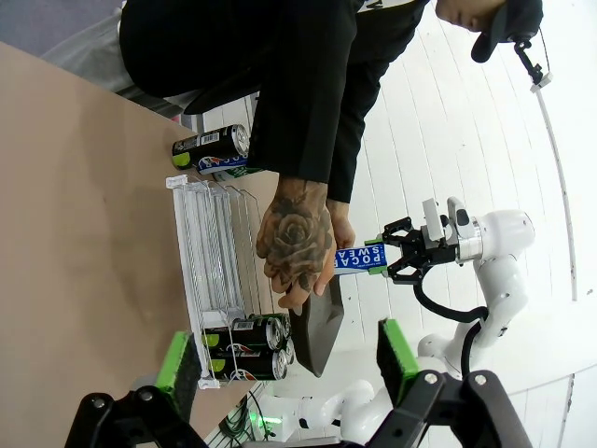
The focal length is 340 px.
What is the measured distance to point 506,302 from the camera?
0.543m

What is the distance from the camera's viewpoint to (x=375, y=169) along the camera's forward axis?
2.092 meters

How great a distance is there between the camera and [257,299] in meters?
0.866

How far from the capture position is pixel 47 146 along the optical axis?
1.016 feet

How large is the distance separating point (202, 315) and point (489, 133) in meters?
2.112

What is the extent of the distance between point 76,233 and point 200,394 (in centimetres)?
36.1

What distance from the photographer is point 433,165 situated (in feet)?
6.575

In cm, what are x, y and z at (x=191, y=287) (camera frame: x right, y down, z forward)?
(-18.7, 10.6, 57.1)

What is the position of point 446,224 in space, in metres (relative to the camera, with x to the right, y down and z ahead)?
(0.271, -0.006, 0.576)

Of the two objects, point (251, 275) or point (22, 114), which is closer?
point (22, 114)

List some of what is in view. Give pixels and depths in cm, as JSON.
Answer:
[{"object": "can", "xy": [359, 257], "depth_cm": 64.6}]

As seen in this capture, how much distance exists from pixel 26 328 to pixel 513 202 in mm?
2328

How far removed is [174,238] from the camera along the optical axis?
0.555 metres

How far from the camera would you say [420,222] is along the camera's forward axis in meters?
2.013

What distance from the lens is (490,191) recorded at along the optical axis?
1.904m

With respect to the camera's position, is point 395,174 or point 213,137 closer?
point 213,137

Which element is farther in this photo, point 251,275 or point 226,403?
point 251,275

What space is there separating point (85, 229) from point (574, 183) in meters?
2.568
